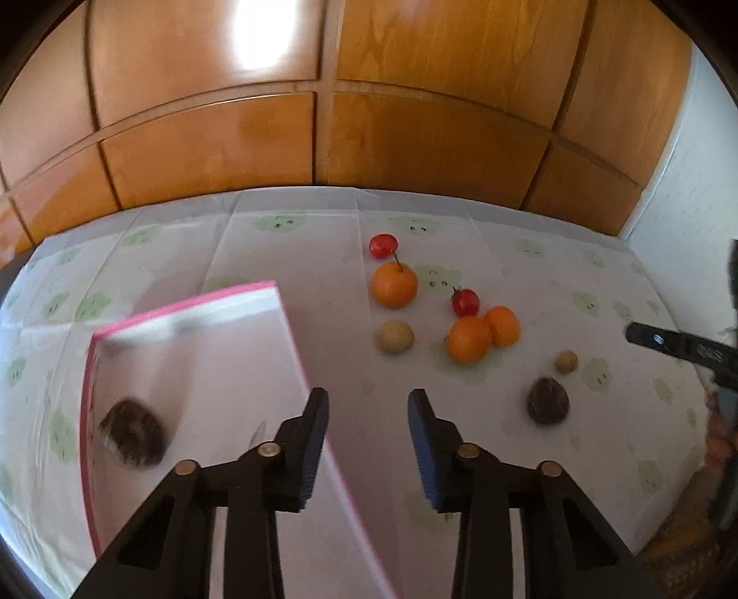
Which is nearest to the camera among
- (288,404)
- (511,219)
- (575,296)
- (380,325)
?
(288,404)

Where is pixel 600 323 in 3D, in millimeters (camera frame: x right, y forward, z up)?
(319, 290, -4)

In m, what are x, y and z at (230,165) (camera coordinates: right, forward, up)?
(-0.204, 0.341, 0.234)

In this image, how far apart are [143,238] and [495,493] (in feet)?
1.40

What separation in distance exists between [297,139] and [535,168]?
399mm

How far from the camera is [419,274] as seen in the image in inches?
11.38

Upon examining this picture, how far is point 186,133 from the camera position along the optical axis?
0.28 meters

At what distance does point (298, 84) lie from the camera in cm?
26.7

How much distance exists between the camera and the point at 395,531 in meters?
0.14

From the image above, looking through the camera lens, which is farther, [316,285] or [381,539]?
[316,285]

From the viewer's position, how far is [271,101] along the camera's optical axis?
27.7cm

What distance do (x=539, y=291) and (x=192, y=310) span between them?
0.37 m

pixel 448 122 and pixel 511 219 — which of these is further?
pixel 511 219

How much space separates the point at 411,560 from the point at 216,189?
1.666ft

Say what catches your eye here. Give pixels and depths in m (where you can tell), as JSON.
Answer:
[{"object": "dark brown fruit", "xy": [133, 437]}, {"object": "pink-rimmed tray", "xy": [283, 318], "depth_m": 0.197}, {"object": "wooden panelled wall", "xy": [323, 116], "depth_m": 0.312}]

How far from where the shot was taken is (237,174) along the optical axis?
1.168ft

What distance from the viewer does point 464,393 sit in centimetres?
21.3

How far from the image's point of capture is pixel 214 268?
25.8cm
